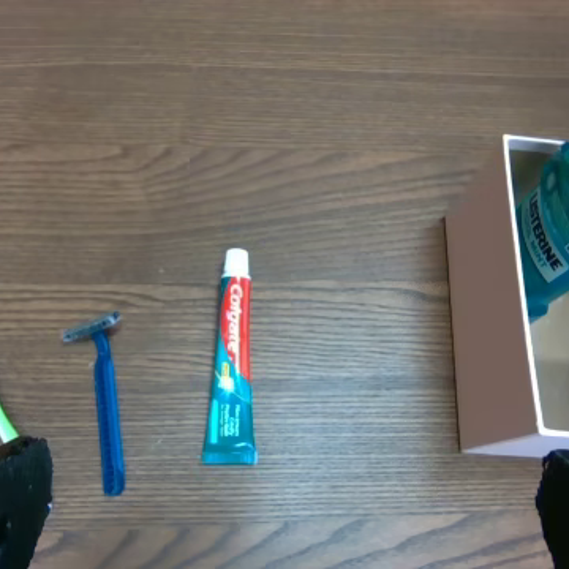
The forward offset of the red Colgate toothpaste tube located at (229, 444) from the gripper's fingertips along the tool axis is 0.176 metres.
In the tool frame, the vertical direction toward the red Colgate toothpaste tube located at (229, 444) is down.
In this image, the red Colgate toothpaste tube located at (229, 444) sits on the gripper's left.
